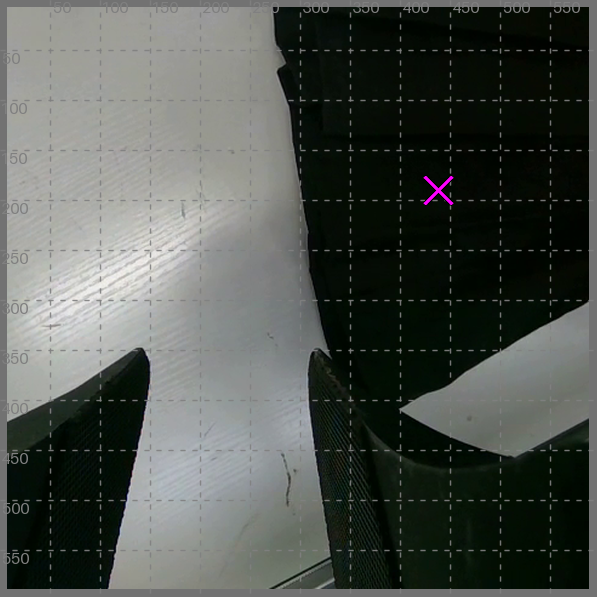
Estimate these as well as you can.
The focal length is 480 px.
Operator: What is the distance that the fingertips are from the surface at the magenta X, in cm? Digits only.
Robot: 21.9
